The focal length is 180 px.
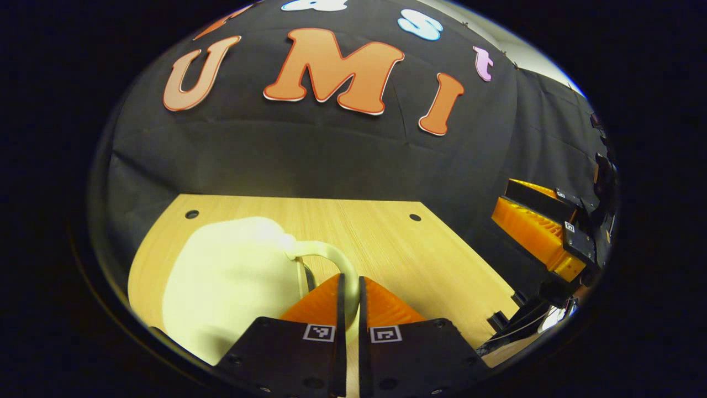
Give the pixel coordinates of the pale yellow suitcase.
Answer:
(232,276)

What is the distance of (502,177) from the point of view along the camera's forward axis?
20.74 inches

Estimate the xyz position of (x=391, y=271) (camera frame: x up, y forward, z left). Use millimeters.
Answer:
(-236, 474, -111)

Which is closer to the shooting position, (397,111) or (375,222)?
(397,111)

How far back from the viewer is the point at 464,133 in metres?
0.504

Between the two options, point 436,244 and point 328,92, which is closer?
point 328,92

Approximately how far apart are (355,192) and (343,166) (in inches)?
6.13

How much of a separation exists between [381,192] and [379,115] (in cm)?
37.9

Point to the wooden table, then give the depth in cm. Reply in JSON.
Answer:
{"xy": [376, 237], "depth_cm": 58.4}

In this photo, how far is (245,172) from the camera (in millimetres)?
521

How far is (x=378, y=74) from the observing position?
1.349ft

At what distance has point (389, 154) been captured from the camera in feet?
2.112

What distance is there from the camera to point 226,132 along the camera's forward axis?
40.2 centimetres

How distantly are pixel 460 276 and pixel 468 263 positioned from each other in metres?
0.103

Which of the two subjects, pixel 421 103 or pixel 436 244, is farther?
pixel 436 244

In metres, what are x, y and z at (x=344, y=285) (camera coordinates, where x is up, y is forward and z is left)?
(-0.077, 0.125, 0.007)

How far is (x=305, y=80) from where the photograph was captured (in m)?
0.377

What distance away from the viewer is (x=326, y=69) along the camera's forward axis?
1.198 feet

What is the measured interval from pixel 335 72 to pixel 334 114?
6.36 inches
